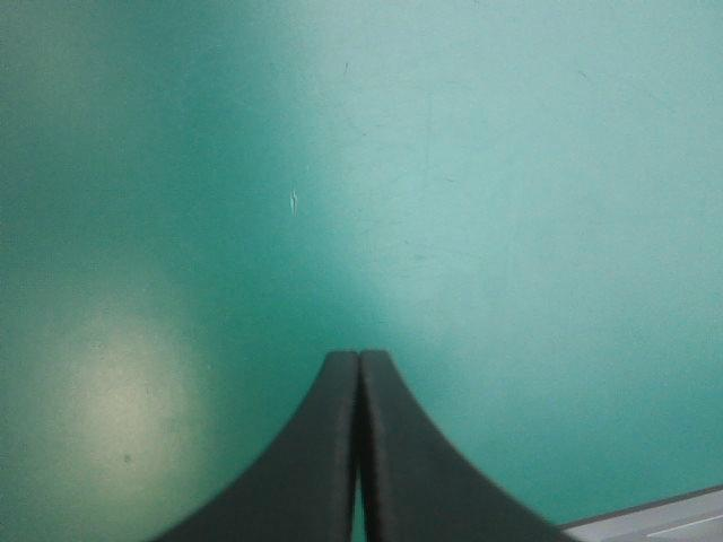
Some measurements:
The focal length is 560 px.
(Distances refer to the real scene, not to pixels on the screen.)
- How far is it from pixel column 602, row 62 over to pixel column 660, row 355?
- 13.9 cm
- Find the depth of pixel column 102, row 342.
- 25.4 cm
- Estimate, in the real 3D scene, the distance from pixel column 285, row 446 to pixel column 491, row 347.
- 19.1 cm
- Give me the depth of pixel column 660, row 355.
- 25.6 cm
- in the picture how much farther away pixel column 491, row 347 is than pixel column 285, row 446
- 17.6 cm
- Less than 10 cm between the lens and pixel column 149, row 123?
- nope
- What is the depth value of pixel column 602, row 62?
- 26.7 cm
